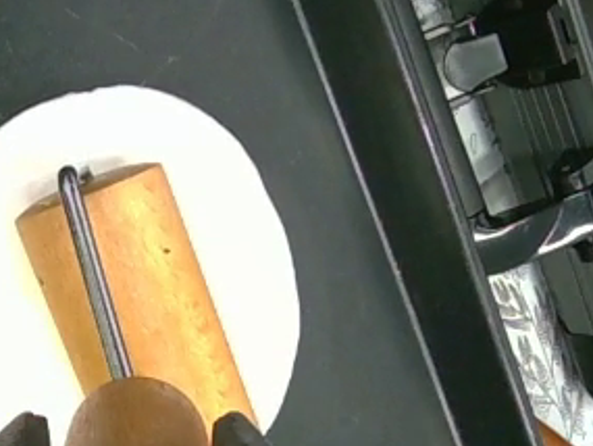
So how far away from us is pixel (x=250, y=78) in this picture? Answer in cm.
29.2 centimeters
Camera distance of pixel (x=26, y=130)? Answer in cm.
23.3 centimeters
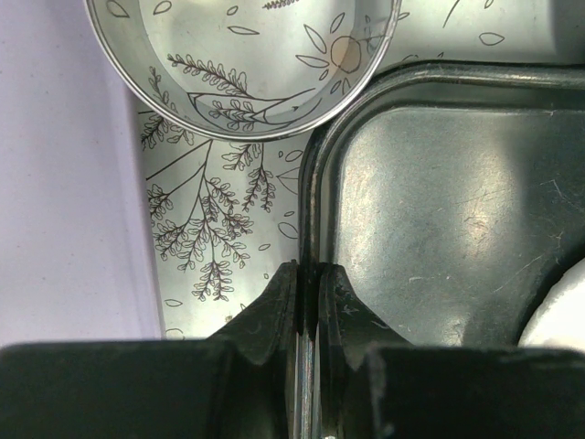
So how far away from us is pixel (x=472, y=53) in this picture? Answer in cm.
13.1 centimeters
Camera distance of pixel (x=433, y=336)? Answer in cm.
17.2 centimeters
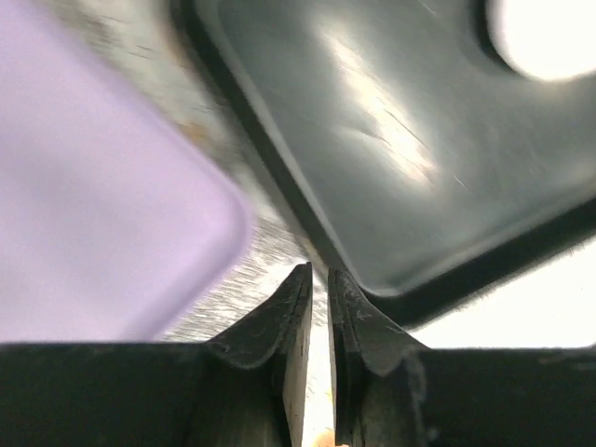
So how far away from us is pixel (x=304, y=182) in this picture? Answer in cm.
23.0 centimeters
Camera distance of pixel (x=479, y=179)? Answer in cm.
23.4 centimeters
